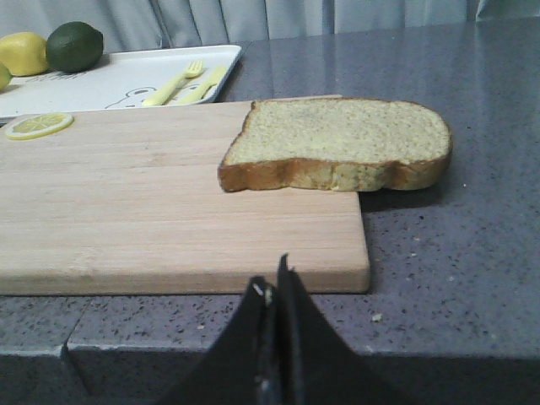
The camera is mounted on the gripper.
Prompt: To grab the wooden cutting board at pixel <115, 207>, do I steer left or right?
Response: The answer is left.

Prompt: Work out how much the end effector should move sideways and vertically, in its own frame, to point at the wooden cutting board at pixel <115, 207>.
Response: Move the gripper 3.9 inches left and 1.1 inches down.

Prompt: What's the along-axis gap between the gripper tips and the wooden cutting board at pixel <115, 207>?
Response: 5.5 inches ahead.

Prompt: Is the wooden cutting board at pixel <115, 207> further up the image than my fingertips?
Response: Yes.

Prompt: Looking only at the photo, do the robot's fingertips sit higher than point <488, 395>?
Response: Yes.

